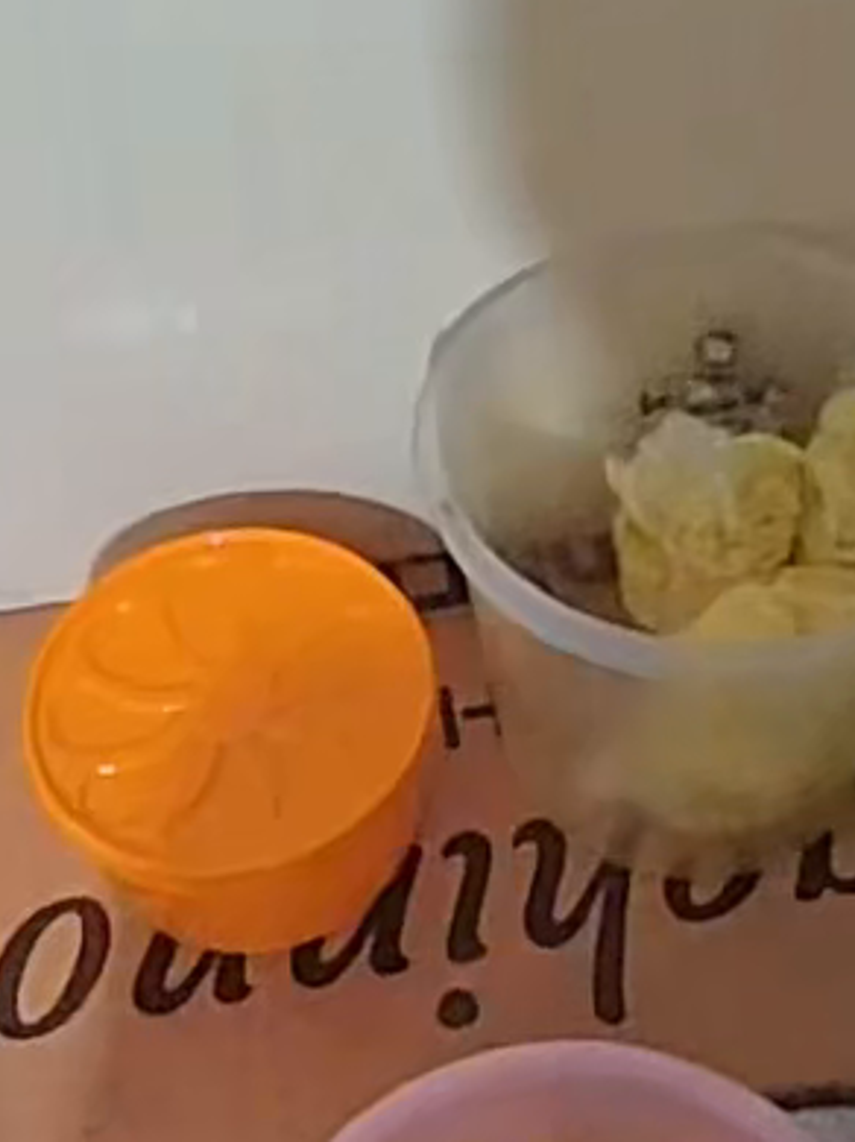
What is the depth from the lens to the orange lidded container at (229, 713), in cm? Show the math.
Edge pixels: (229, 528), (229, 953)
Real span across the view ≈ 21.3 cm
Span in the image = 953 - 528 = 425 px
Focal length ≈ 1740 px
Distance from the camera = focal length × real span / span in the image = 1740 × 21.3 / 425 = 87.2 cm
